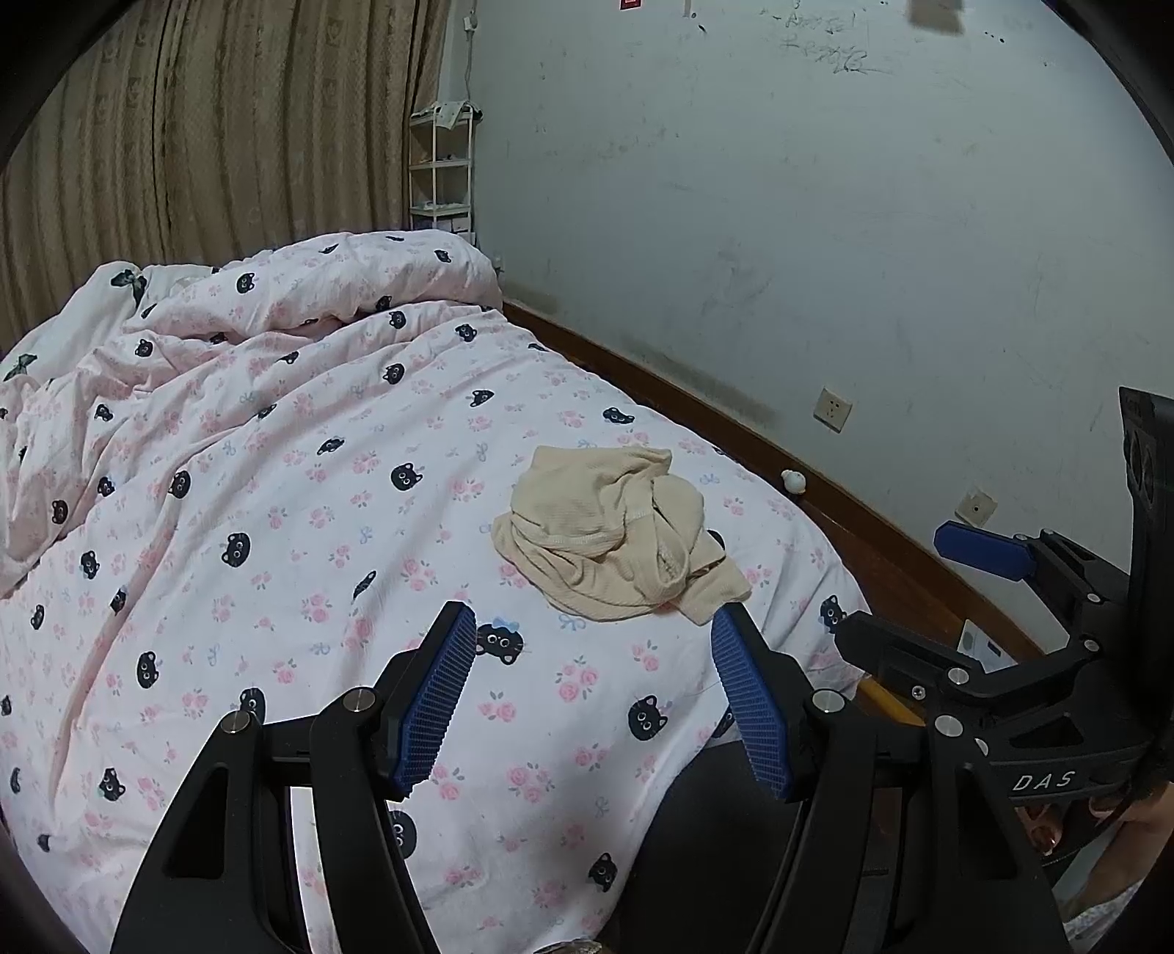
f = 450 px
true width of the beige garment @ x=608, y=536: 6.5 inches
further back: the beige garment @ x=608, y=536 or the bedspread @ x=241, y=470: The bedspread
